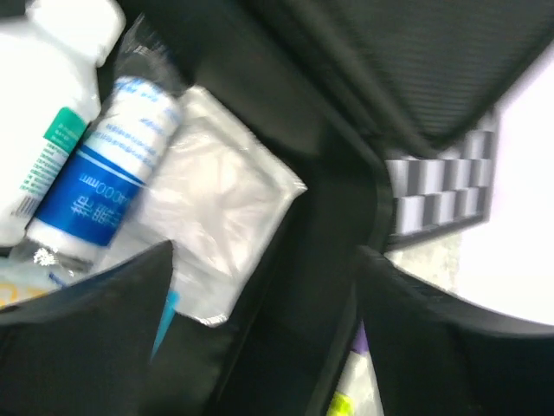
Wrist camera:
Please report the left/right offset of the white gauze packet from the gripper. [inches] Roughly is fine. Return JSON. Positive means right. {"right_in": -1}
Horizontally speaking, is the white bottle near column 53, row 51 right of the tool tip? Return JSON. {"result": false}
Quick check: fingertips to the white gauze packet, along the approach axis, how far? [inches] Roughly is fine. Return JSON. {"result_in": 2}
Where along the depth axis is the white bottle near column 53, row 51, counting from the camera? [inches] Roughly is fine. Return JSON. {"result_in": 5}
